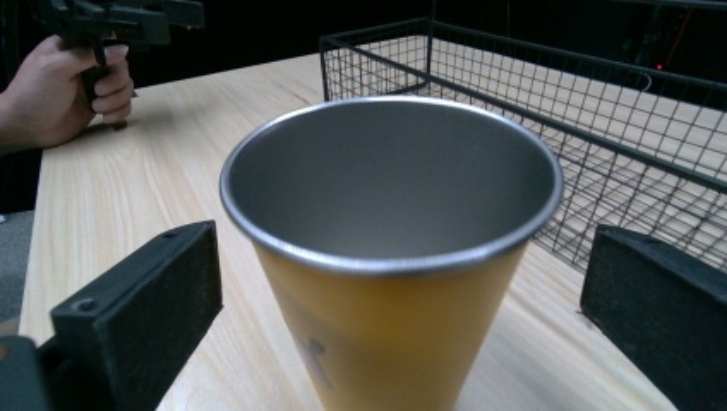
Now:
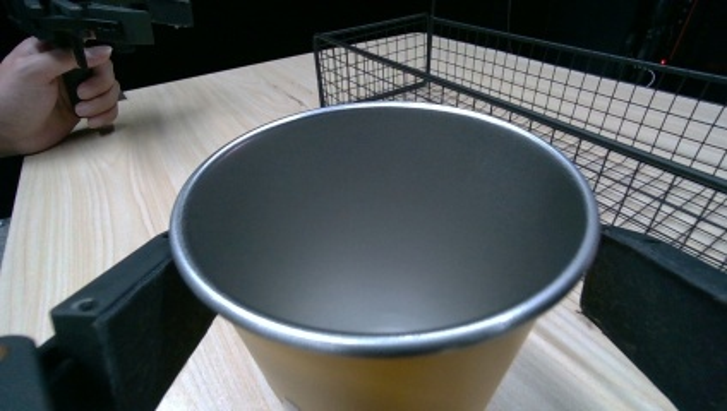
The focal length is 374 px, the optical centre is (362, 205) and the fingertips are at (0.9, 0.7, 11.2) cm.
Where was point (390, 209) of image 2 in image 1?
[394, 188]
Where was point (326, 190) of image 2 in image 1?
[339, 170]
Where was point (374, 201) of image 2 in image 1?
[380, 180]
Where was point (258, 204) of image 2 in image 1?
[282, 178]
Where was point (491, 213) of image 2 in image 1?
[481, 191]
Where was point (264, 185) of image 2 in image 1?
[287, 163]
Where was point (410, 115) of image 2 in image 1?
[410, 108]
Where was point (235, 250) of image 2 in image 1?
[265, 215]
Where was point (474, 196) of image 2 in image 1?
[466, 177]
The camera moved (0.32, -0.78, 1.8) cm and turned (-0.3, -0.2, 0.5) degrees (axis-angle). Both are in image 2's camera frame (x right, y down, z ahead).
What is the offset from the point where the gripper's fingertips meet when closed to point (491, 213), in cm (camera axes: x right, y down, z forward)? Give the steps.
In image 1: (481, 191)
Lens distortion: small
With the camera's turn undone = (481, 191) rotated by (0.3, 0.2, -0.5) degrees = (482, 188)
Disparity in y = 188 − 213 = -25 px
Pixels from centre = 188 − 205 = -17 px
Depth = (focal length × move down − pixels from centre × move ahead) / disparity = (374 × (-0.78) − (-17) × 1.8) / (-25) = (-291.72 − (-30.6)) / (-25) = -261.12 / (-25) = 10.4 cm
Right of the camera = (x − centre x) × depth / focal length = (491 − 362) × 10.4 / 374 = 3.6 cm
Down from the camera = (y − centre y) × depth / focal length = (213 − 205) × 10.4 / 374 = 0.2 cm
From the fingertips = (right, down, depth) − fingertips = (3.6, 0.2, 10.4) − (0.9, 0.7, 11.2) = (2.7, -0.5, -0.8) cm
If I closed now, would that point be between the fingertips? maybe
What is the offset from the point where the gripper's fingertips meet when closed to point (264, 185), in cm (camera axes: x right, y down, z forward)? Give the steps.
In image 1: (287, 163)
Lens distortion: small
With the camera's turn undone = (287, 163) rotated by (0.3, 0.2, -0.5) degrees = (288, 162)
Disparity in x = 288 − 264 = 24 px
Pixels from centre = 288 − 362 = -74 px
Depth = (focal length × move right − pixels from centre × move ahead) / disparity = (374 × 0.32 − (-74) × 1.8) / 24 = (119.68 − (-133.2)) / 24 = 252.88 / 24 = 10.5 cm
Right of the camera = (x − centre x) × depth / focal length = (264 − 362) × 10.5 / 374 = -2.8 cm
Down from the camera = (y − centre y) × depth / focal length = (185 − 205) × 10.5 / 374 = -0.6 cm
From the fingertips = (right, down, depth) − fingertips = (-2.8, -0.6, 10.5) − (0.9, 0.7, 11.2) = (-3.7, -1.3, -0.7) cm
If I closed now, would that point be between the fingertips? maybe
